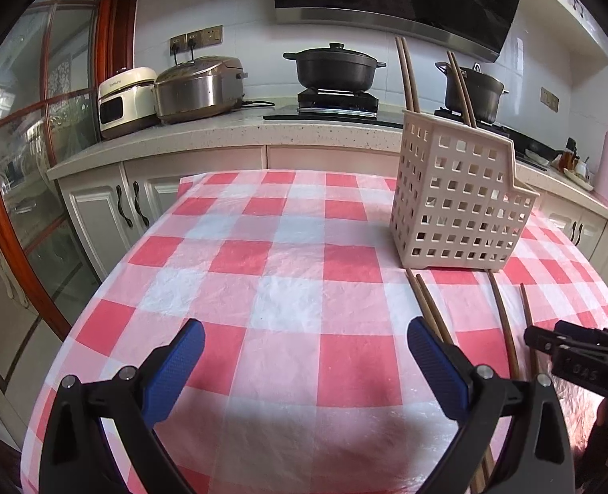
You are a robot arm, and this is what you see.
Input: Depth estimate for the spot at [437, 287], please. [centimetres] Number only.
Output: 21
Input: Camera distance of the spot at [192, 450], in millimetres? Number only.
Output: 98
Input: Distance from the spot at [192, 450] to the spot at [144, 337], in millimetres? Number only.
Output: 102
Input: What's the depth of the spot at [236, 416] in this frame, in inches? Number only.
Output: 5
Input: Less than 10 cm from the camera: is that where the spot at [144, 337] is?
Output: No.
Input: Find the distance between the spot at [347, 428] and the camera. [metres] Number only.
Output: 0.12
